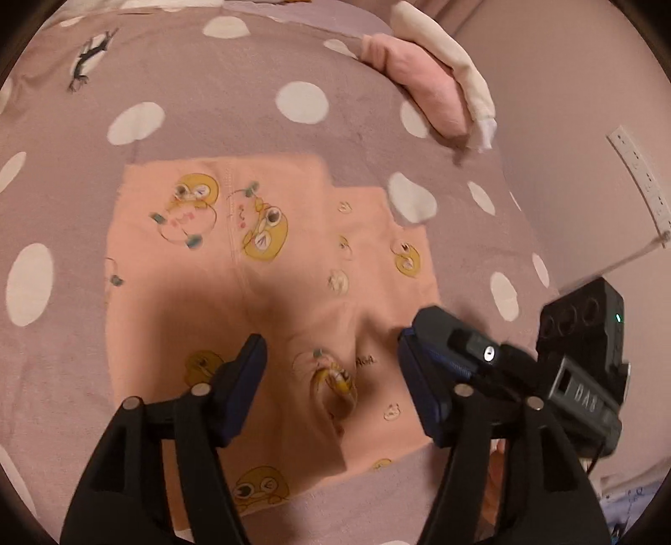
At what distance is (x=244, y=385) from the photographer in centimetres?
8.3

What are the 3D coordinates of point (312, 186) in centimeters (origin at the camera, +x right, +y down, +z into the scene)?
(-1.9, -7.0, 20.0)

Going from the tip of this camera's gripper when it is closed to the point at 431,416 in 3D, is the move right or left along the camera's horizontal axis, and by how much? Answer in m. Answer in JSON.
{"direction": "right", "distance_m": 0.030}

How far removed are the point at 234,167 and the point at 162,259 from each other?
0.288ft

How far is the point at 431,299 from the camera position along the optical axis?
20.6cm

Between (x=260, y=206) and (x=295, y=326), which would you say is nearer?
(x=295, y=326)

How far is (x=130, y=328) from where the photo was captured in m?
0.107

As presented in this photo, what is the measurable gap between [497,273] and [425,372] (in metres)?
0.295

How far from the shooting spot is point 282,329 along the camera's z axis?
5.58 inches

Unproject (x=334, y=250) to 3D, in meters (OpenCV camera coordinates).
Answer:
(-0.001, -0.016, 0.182)

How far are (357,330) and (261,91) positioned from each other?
11.22 inches

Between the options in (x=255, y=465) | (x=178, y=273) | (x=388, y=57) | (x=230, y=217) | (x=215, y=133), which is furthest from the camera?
(x=388, y=57)

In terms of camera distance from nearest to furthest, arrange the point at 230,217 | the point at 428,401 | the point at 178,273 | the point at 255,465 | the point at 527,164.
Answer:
1. the point at 428,401
2. the point at 255,465
3. the point at 178,273
4. the point at 230,217
5. the point at 527,164

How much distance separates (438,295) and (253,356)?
17.3 cm

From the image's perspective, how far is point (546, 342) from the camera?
0.148m

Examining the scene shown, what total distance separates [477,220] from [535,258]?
197 mm

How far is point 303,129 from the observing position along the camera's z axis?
260mm

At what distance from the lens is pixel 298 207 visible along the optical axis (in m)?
0.187

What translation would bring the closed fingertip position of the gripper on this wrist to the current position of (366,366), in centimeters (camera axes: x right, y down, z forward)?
(2.1, 2.8, 3.2)

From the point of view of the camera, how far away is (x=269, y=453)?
10.7 cm

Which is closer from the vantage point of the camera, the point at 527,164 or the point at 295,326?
the point at 295,326

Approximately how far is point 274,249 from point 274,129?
163 mm

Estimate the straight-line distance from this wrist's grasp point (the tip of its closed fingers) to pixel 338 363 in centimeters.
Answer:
2.3

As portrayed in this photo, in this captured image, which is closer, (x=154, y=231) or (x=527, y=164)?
(x=154, y=231)

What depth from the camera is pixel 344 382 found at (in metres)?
0.135

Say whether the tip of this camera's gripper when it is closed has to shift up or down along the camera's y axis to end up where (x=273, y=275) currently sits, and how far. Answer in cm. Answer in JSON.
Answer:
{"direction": "up", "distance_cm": 3.3}

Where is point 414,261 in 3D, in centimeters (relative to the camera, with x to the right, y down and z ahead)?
(6.7, -1.0, 21.2)
